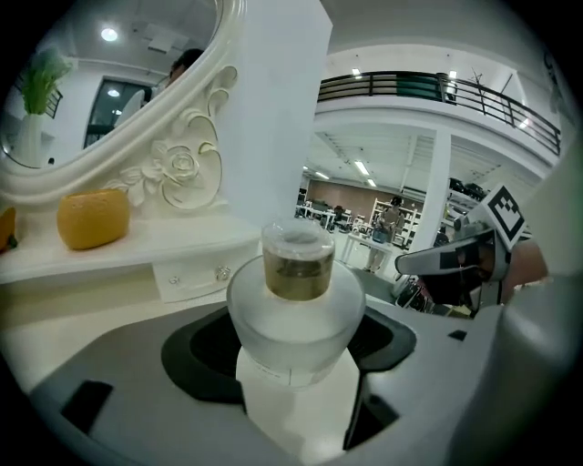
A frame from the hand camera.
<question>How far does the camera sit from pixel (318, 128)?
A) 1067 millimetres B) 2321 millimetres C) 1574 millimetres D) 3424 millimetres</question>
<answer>B</answer>
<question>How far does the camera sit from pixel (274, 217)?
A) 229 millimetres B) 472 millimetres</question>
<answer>B</answer>
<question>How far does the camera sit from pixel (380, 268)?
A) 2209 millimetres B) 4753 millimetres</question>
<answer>A</answer>
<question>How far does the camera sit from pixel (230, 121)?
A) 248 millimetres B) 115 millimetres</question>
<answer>A</answer>
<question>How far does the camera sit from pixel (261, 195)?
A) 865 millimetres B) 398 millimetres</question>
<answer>B</answer>
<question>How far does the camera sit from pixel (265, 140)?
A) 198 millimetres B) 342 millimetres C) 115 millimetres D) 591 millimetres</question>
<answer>B</answer>
